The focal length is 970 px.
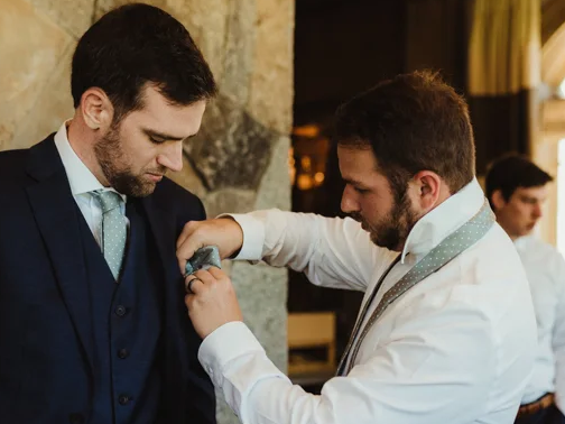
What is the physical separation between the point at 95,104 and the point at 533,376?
2017 millimetres

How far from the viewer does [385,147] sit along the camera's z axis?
1575mm

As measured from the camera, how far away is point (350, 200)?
1642mm

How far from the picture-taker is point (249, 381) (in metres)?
1.48

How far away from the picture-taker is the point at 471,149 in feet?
5.34

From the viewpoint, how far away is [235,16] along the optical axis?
2.77 meters

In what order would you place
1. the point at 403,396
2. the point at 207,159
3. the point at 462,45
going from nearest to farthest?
the point at 403,396 < the point at 207,159 < the point at 462,45

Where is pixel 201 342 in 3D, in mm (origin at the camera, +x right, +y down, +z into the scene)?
(-137, 220, 1625)

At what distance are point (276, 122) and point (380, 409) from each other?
1583 mm

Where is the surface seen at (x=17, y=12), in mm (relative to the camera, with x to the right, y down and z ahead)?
(-612, -458, 2286)

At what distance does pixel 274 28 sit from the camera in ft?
9.46

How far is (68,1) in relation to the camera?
2.39m

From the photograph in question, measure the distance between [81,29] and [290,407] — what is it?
4.32ft

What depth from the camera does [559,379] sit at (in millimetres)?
3349

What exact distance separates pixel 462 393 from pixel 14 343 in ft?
2.28

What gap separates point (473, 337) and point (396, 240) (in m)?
0.26

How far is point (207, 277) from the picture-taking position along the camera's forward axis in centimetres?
159

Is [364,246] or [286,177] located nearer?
[364,246]

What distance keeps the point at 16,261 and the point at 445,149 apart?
70cm

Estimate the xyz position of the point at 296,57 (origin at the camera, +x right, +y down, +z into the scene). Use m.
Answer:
(0.11, -1.15, 7.34)

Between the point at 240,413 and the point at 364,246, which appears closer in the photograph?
the point at 240,413

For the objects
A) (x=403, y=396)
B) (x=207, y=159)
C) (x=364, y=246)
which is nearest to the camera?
(x=403, y=396)

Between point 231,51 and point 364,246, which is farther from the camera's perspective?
point 231,51
